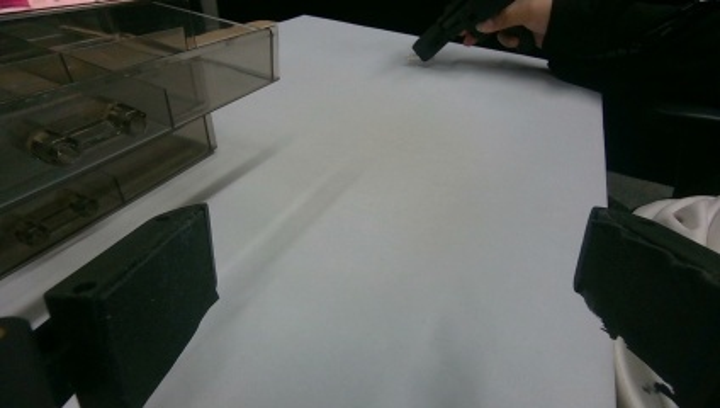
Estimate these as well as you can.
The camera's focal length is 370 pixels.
For my depth test, please say which of the surface at [170, 48] and the surface at [182, 362] is the farther object. The surface at [170, 48]
So how far away from us is the white tabletop at pixel [408, 221] in this picture (millimeters)? Don't guess: give absent if it isn't shown. About 232mm
